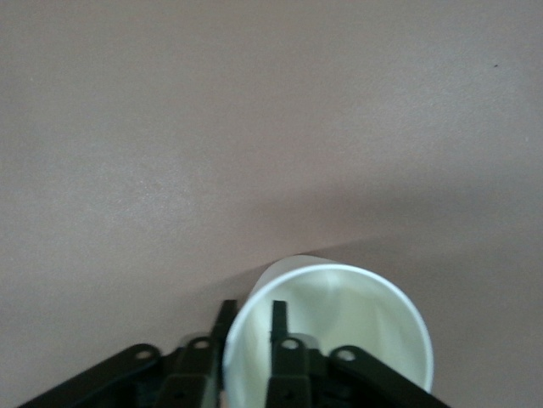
Estimate how much forward motion is left before the fingertips come level with the cup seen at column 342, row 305. Answer in a sentence.
=> Only counting the approach direction, the cup is forward of the fingertip plane by 2.4 cm.
Q: lateral offset of the cup from the end effector's fingertips. Answer in a sentence.
=> The arm's lateral step to align the jaws with the cup is 4.9 cm right.
